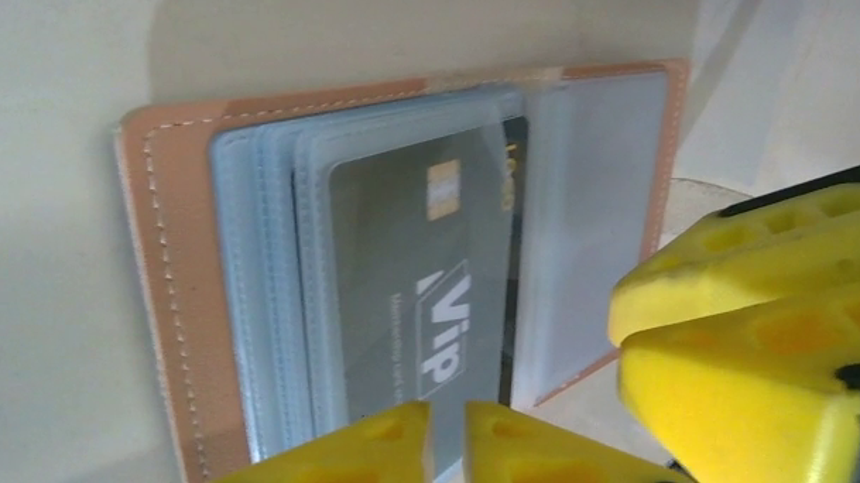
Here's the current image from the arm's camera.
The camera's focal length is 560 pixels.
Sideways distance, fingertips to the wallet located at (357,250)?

1.6 centimeters left

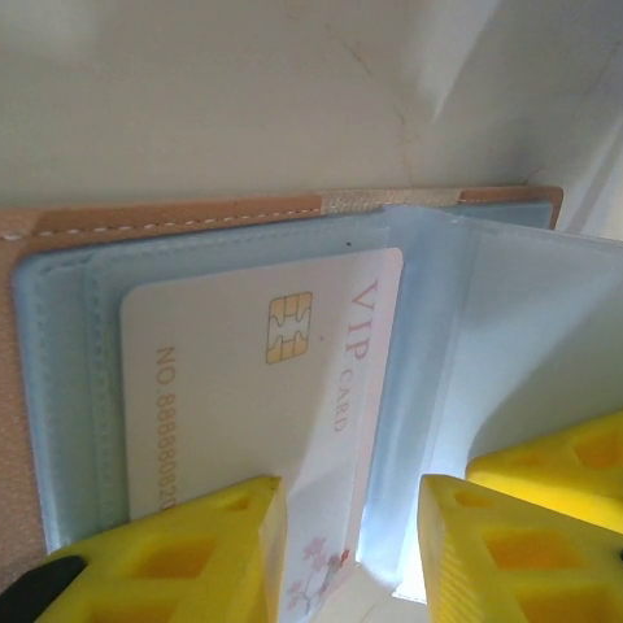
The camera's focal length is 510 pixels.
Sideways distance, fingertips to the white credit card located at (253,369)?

1.6 centimeters left

